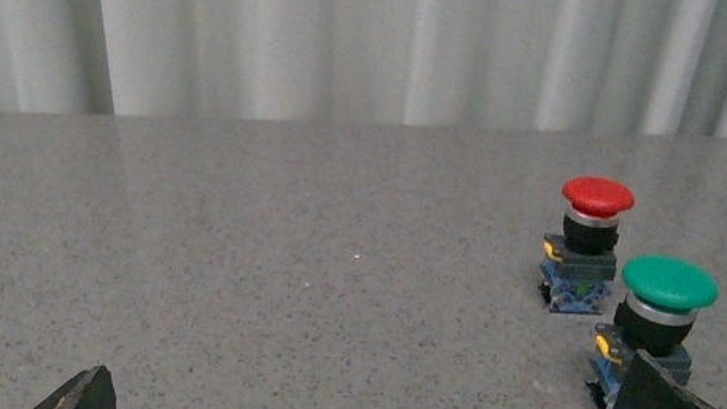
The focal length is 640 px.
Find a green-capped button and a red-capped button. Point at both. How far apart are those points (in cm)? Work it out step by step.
Green-capped button: pixel (668, 282), depth ≈ 27.5 cm
Red-capped button: pixel (602, 198), depth ≈ 34.7 cm
Offset in the image plane ≈ 4.3 cm
Depth offset = 34.7 - 27.5 = 7.2 cm
Total distance = √(offset in the image plane² + depth offset²) = √(4.3² + 7.2²) = 8.4 cm
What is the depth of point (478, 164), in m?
0.591
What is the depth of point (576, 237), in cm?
36.3
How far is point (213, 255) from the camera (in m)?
0.440
